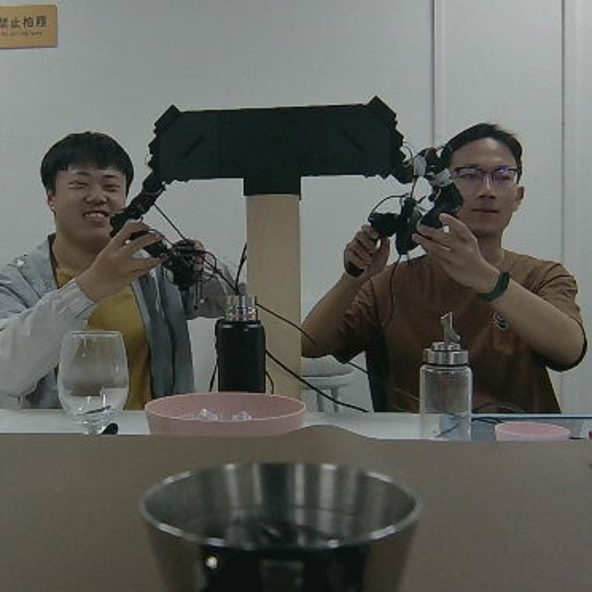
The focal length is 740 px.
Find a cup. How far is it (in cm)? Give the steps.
Pixel: (282, 556)
Opposite edges: (159, 568), (401, 568)
Apparent size = 401 − 159 = 242 px
True size ≈ 7.8 cm
Depth = focal length × true size / apparent size = 740 × 7.8 / 242 = 23.9 cm
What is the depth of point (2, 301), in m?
1.542
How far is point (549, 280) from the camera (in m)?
1.600
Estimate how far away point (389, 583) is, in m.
0.236
